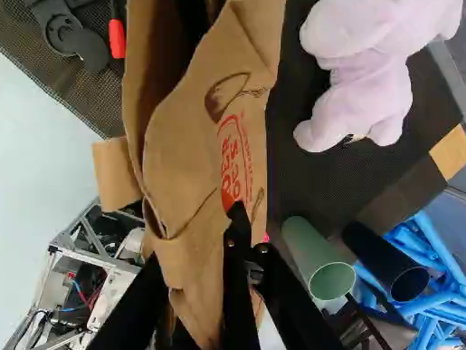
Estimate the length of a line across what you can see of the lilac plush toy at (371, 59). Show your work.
Real span ≈ 19.3 cm
Opposite edges: (303, 23), (409, 80)
Span in the image = sqrt((409 - 303)^2 + (80 - 23)^2) = 120 px
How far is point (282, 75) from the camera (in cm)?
44.7
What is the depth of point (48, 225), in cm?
119.1
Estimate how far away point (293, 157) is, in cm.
50.5
